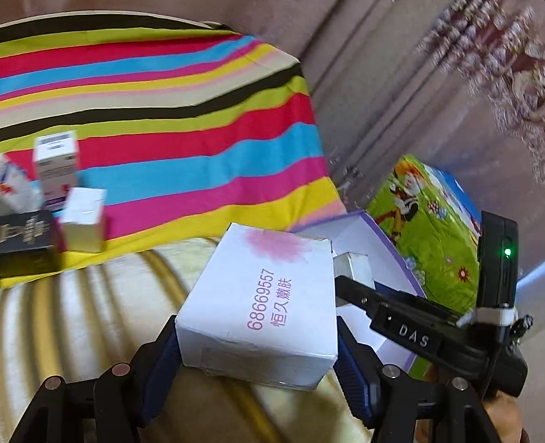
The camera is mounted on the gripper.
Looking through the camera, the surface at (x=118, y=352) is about 3.6 inches away.
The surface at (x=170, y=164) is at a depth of 12.1 inches.
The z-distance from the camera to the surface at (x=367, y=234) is 18.3 inches.
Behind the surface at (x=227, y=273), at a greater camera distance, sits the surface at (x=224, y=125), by 11.4 inches.
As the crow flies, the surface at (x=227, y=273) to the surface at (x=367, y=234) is 15.9 inches.
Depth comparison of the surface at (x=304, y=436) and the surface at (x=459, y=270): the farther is the surface at (x=459, y=270).
